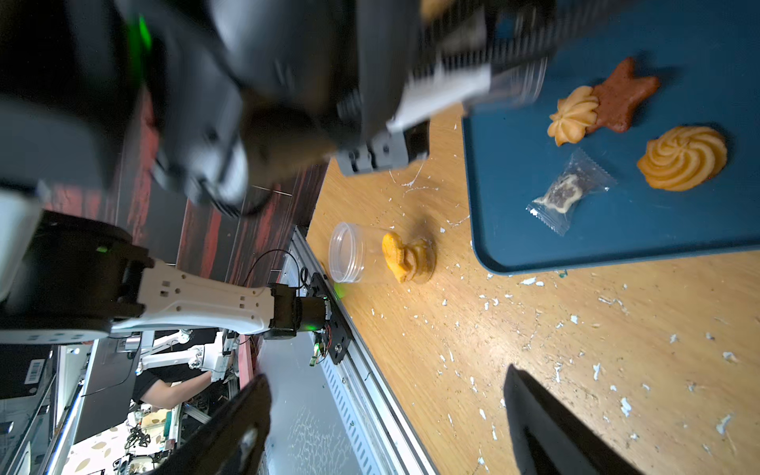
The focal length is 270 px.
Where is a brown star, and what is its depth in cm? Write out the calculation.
Pixel: (624, 91)
Opposite edges: (596, 85), (633, 112)
Span in pixels = sqrt((633 - 596)**2 + (112 - 85)**2) = 46 px
Real span ~ 3.7 cm
Distance from the camera = focal length * real span / span in pixels = 270 * 3.7 / 46 = 21.7 cm
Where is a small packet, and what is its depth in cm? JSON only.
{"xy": [584, 179], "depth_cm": 21.9}
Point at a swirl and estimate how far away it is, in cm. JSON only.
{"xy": [574, 117], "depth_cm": 23.0}
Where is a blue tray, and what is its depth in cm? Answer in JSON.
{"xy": [692, 43], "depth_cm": 18.7}
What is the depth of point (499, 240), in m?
0.283
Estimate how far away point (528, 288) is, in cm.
25.5
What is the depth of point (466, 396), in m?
0.291
